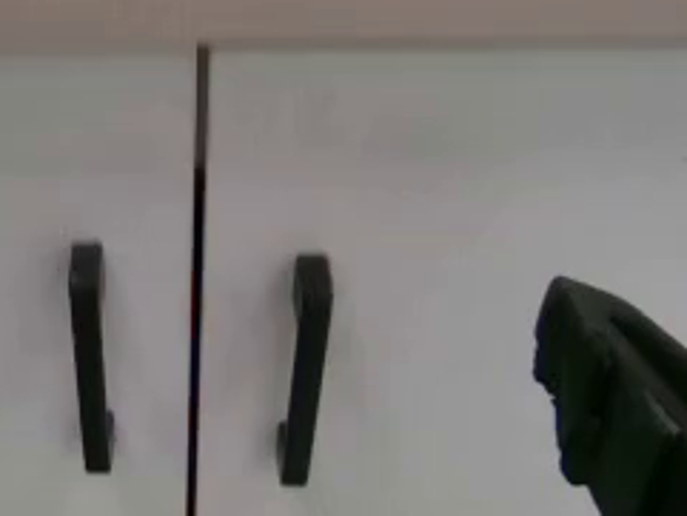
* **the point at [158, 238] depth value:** 32.4cm
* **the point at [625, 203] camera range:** 33.7cm
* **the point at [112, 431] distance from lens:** 36.3cm
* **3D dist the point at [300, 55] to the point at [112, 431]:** 16.7cm
